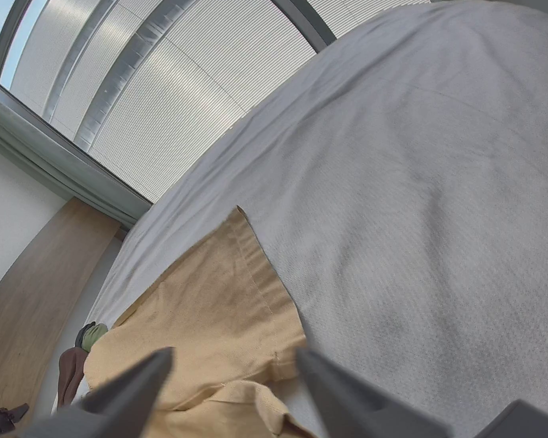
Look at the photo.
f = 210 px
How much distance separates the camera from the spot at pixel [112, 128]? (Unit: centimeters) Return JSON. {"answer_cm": 92.1}
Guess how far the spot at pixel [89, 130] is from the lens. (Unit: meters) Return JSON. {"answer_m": 0.886}
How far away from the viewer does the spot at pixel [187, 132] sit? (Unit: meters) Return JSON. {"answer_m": 1.047}
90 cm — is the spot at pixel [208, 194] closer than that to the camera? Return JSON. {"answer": true}
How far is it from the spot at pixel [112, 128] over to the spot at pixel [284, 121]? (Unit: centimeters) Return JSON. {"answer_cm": 109.8}
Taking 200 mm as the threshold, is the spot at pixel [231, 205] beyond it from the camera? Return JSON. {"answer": true}
